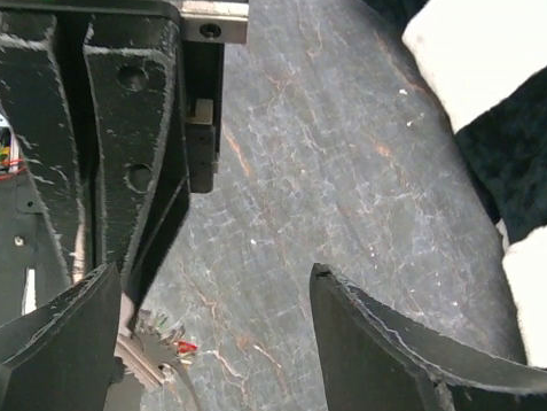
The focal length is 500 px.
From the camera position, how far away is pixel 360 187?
584 mm

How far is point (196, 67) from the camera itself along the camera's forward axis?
0.524 ft

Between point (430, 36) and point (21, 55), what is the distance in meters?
0.557

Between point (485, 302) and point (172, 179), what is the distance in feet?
1.553

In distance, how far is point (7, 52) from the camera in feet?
0.380

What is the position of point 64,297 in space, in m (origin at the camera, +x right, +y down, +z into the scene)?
(-0.048, 0.021, 0.108)

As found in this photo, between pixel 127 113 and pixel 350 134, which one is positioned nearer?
pixel 127 113

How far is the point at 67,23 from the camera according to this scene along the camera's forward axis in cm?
12.1

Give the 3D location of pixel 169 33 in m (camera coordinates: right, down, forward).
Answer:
(-0.026, -0.042, 0.121)

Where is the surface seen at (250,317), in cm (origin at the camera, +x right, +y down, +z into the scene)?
(-2.4, 11.3, 49.7)

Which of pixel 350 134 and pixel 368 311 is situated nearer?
pixel 368 311

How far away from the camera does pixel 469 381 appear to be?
6.7 centimetres

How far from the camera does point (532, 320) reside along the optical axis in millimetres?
483

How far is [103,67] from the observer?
0.120m

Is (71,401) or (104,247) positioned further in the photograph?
(104,247)

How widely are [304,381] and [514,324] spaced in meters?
0.240

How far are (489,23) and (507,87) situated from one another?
0.071m

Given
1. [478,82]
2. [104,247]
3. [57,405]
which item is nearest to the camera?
[57,405]

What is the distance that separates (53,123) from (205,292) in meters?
0.383

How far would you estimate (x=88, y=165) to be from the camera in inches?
5.71

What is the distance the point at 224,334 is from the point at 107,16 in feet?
1.327

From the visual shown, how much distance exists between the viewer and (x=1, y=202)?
0.485 metres

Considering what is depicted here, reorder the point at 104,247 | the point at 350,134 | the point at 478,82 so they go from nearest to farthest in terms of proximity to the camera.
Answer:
the point at 104,247
the point at 478,82
the point at 350,134
